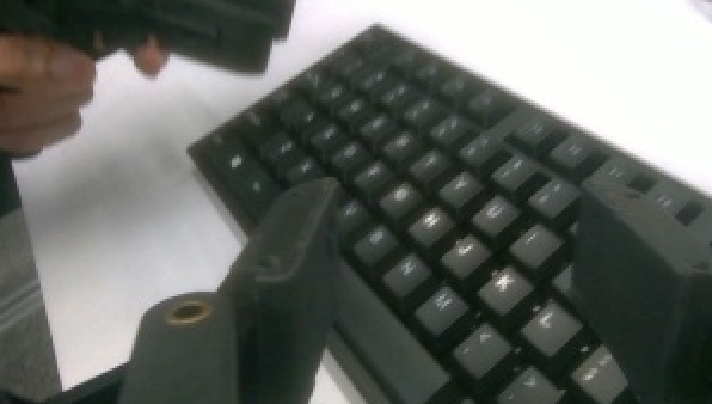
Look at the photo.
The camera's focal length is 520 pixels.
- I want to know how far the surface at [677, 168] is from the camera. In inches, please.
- Estimated at 7.8 in.
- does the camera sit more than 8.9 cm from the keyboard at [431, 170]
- Yes
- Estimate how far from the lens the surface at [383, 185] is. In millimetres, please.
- 210 mm.
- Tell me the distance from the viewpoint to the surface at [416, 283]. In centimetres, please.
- It's 17.6 cm away.
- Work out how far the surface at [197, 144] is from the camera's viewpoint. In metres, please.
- Roughly 0.276 m.
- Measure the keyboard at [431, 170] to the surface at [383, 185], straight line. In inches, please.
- Around 0.8 in.
